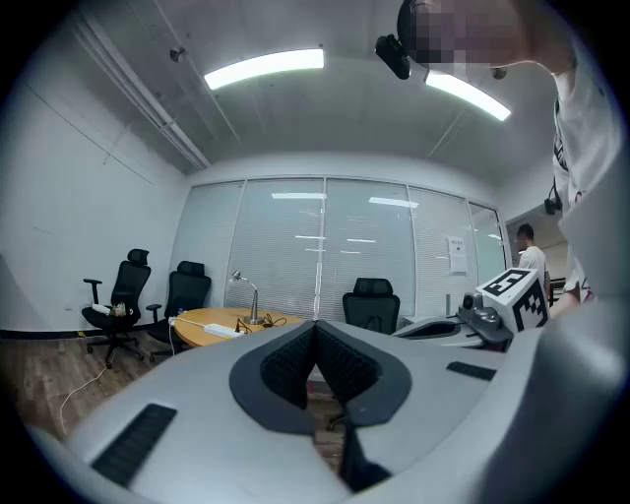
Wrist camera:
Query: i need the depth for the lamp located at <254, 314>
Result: 1.03 meters.
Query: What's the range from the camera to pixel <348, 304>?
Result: 1.28 meters.
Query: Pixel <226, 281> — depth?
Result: 1.64 meters.
